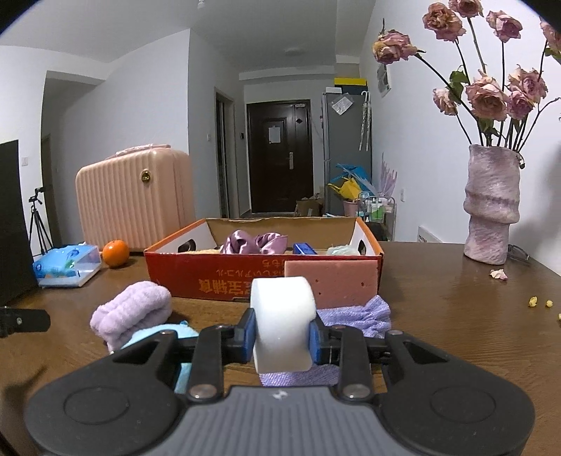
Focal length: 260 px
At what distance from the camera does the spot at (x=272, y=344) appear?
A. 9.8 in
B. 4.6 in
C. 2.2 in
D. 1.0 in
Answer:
B. 4.6 in
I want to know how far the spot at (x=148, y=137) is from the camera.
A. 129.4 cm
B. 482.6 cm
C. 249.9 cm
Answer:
C. 249.9 cm
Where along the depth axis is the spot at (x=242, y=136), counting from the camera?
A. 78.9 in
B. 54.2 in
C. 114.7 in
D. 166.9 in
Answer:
D. 166.9 in
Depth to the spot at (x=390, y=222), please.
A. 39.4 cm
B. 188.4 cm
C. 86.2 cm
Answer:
B. 188.4 cm
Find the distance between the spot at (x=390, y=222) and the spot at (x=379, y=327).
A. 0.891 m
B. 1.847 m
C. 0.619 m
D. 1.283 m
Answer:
B. 1.847 m
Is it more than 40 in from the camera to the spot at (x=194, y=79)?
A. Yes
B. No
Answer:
A. Yes
